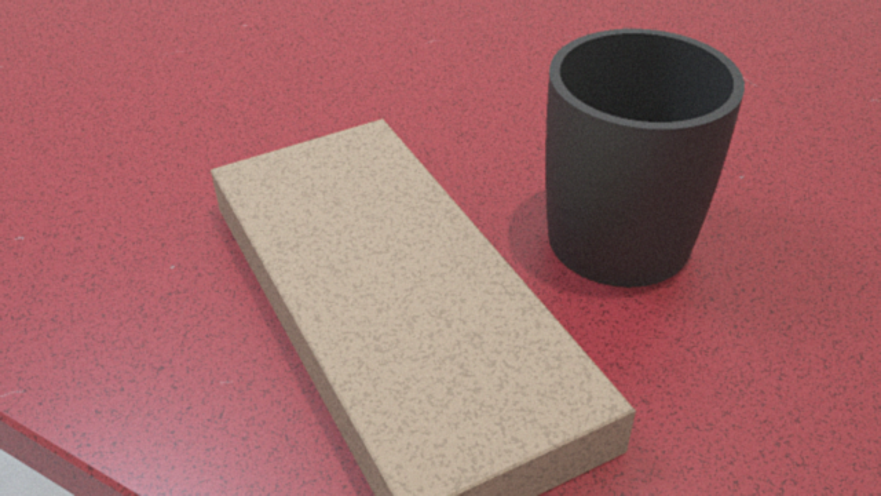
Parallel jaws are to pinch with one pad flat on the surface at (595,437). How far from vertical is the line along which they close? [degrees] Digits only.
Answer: 89
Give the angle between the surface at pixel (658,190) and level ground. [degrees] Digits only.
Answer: 87
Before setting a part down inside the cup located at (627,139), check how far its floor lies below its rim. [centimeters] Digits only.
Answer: 8
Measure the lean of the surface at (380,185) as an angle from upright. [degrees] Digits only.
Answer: 90
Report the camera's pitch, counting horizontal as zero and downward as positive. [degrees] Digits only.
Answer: 42
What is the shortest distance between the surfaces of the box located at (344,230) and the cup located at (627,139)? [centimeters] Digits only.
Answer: 3
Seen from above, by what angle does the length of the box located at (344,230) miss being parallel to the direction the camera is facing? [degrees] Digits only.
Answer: 27
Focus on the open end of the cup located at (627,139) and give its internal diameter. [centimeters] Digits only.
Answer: 6
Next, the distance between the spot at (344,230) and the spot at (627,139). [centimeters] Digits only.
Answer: 11
